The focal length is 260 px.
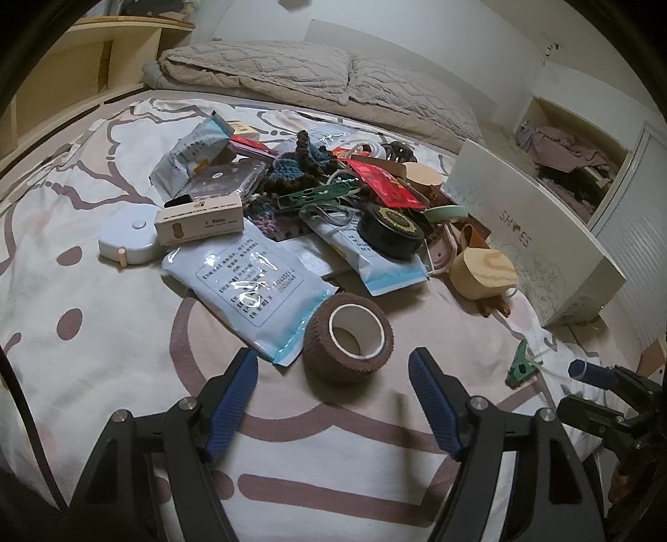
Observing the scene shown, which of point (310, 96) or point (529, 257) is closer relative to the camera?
point (529, 257)

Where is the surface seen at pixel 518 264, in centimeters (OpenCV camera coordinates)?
(23.3, -2.8, 25.8)

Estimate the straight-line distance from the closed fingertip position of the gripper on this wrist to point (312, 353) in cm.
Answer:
1.6

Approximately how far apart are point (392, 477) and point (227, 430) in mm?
76

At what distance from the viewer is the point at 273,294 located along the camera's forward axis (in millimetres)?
141

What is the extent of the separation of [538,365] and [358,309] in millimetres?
190

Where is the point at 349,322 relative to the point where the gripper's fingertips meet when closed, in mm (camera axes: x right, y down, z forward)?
(10, -16, 1)

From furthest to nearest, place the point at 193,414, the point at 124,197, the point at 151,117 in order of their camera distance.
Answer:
the point at 151,117 → the point at 124,197 → the point at 193,414

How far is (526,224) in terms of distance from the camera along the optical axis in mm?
243

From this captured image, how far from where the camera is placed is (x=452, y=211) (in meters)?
0.215

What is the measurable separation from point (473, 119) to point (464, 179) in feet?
3.086

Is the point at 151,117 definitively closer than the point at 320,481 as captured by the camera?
No

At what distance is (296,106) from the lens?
0.701m

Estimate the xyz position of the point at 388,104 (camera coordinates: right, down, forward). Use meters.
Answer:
(0.208, -0.673, 0.756)

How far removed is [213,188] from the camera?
0.184m

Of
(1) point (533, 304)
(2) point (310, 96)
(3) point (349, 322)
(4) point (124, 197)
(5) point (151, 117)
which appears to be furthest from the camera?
(2) point (310, 96)

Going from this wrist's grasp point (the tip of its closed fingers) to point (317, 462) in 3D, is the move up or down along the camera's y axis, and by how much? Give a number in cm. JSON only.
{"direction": "down", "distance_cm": 4.1}

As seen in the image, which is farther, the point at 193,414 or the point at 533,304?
the point at 533,304

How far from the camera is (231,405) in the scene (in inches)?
3.25

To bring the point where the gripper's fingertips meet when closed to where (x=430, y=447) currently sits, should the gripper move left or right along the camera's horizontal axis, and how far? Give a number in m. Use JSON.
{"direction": "right", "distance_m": 0.050}

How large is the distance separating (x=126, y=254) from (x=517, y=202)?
0.403m

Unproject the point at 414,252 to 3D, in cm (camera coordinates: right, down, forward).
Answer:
(5.8, -2.4, 17.2)

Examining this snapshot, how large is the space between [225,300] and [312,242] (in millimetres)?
81

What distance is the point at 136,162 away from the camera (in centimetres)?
21.2

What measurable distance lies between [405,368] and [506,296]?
171mm

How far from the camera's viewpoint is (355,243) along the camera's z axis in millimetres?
163

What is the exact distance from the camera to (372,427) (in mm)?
110
